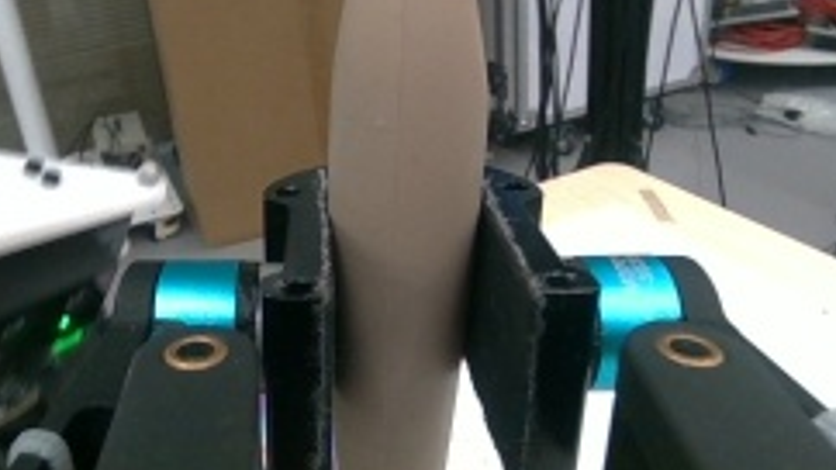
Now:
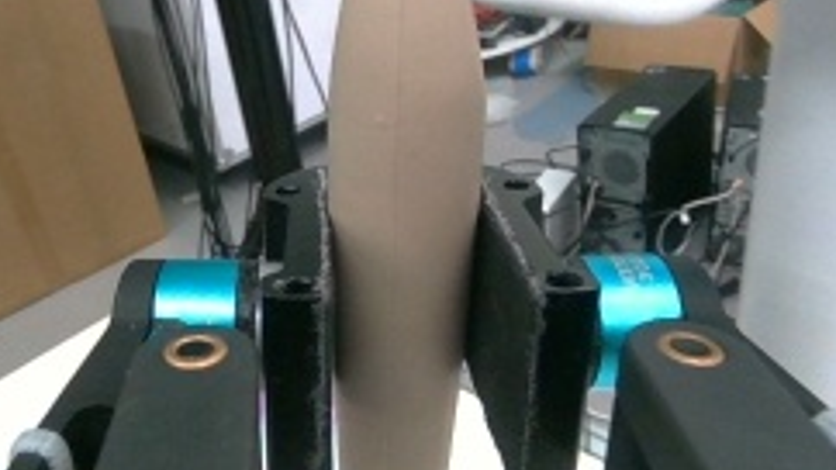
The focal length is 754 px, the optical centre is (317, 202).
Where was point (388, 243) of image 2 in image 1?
moved
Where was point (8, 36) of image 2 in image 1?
out of view
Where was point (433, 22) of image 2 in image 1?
moved
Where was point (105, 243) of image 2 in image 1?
hidden
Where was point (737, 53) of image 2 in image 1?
out of view
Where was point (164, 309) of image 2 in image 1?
on the gripper
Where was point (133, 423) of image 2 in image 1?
on the gripper
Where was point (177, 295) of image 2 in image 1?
on the gripper
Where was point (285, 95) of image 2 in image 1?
[646, 40]
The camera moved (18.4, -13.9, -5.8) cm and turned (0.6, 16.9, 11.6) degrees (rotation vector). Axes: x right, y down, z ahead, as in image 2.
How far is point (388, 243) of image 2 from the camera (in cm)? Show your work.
Match in image 1: it moved, so can't triangulate
Estimated depth: about 9.2 cm
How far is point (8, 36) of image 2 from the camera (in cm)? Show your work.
Match in image 1: out of view, so can't triangulate
Estimated depth: about 188.6 cm
